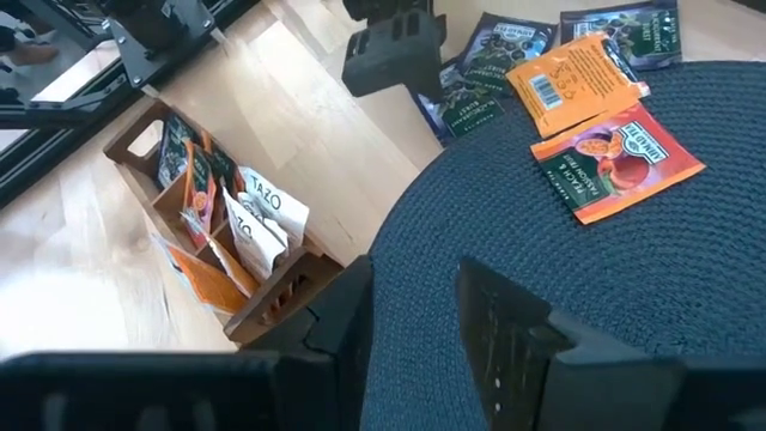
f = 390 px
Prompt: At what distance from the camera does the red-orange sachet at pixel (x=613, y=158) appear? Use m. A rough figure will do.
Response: I'd say 0.25 m.

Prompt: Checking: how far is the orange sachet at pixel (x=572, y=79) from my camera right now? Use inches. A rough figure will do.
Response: It's about 11 in away.

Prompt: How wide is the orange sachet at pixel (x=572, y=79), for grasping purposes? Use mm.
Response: I'd put it at 75 mm.

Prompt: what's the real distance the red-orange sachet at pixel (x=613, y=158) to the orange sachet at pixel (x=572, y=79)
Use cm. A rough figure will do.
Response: It's about 7 cm.

